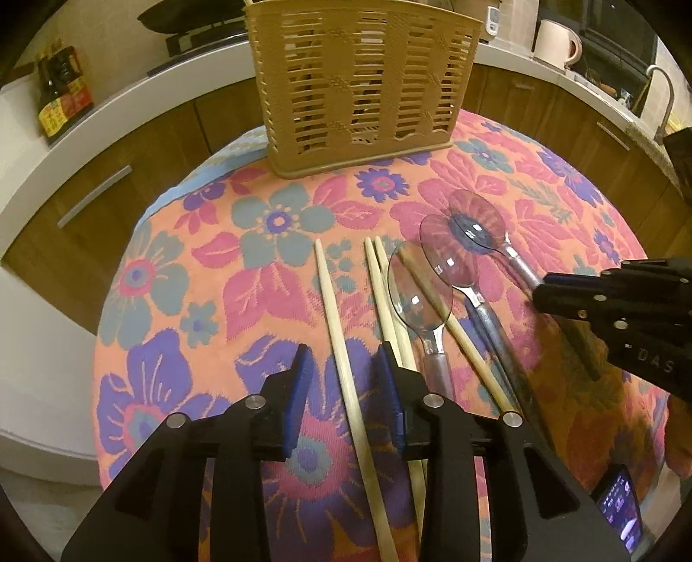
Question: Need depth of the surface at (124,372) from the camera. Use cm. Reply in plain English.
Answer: That's 11.7cm.

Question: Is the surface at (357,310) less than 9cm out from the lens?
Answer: No.

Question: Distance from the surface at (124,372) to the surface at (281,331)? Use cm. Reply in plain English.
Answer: The distance is about 11.0cm.

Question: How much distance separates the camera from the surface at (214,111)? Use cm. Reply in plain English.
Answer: Depth: 24.9cm.

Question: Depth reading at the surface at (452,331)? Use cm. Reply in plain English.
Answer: It's about 13.4cm away.

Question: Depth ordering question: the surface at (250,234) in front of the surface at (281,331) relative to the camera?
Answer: No.

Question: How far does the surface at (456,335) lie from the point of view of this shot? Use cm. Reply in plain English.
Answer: The surface at (456,335) sits about 13.2cm away.

